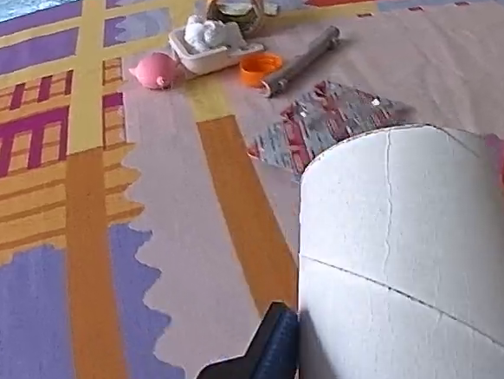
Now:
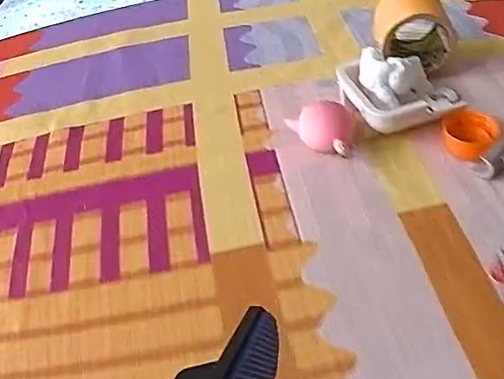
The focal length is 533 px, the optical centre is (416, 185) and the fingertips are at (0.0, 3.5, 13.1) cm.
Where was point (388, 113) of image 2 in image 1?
[197, 56]
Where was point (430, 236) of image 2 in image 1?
[215, 134]
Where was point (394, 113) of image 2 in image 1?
[201, 55]
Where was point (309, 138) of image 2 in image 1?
[142, 78]
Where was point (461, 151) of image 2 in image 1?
[249, 80]
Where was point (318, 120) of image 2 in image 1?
[148, 65]
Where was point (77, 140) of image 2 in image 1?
out of view
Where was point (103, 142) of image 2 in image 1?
[9, 99]
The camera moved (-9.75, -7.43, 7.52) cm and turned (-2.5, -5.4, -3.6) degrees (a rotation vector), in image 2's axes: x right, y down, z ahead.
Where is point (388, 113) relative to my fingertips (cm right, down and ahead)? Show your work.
Match in image 1: (197, 56)
Lens distortion: too large to triangulate
Depth ≈ 26.9 cm
Right of the camera = (x - centre x) * depth / focal length = (388 - 416) * 26.9 / 533 = -1.4 cm
Down from the camera = (y - centre y) * depth / focal length = (113 - 185) * 26.9 / 533 = -3.6 cm
From the fingertips = (right, down, depth) - fingertips = (-1.4, -3.6, 26.9) - (0.0, 3.5, 13.1) = (-1.4, -7.1, 13.8) cm
If I closed now, would that point be between the fingertips? no
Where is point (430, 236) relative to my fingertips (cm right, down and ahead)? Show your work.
Match in image 1: (215, 134)
Lens distortion: too large to triangulate
Depth ≈ 24.2 cm
Right of the camera = (x - centre x) * depth / focal length = (430 - 416) * 24.2 / 533 = 0.6 cm
Down from the camera = (y - centre y) * depth / focal length = (236 - 185) * 24.2 / 533 = 2.3 cm
From the fingertips = (right, down, depth) - fingertips = (0.6, 2.3, 24.2) - (0.0, 3.5, 13.1) = (0.6, -1.2, 11.1) cm
If I closed now, would that point be between the fingertips? no
